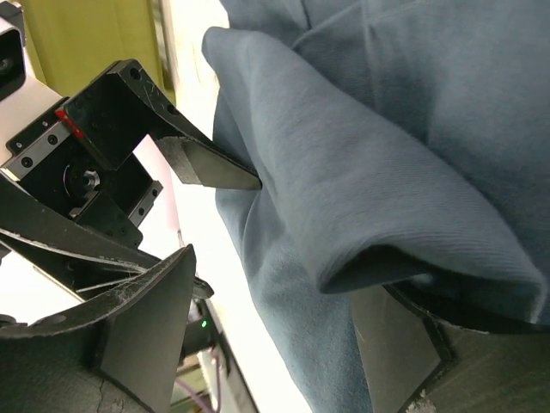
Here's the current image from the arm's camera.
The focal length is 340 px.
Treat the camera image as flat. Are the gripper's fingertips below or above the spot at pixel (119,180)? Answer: In the camera image, the gripper's fingertips are below the spot at pixel (119,180).
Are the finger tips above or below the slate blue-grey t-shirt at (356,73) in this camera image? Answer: In the camera image, the finger tips are below the slate blue-grey t-shirt at (356,73).
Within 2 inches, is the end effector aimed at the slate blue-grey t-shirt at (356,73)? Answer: no
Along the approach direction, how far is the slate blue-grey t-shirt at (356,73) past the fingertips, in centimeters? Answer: About 5.0 centimeters along the axis.
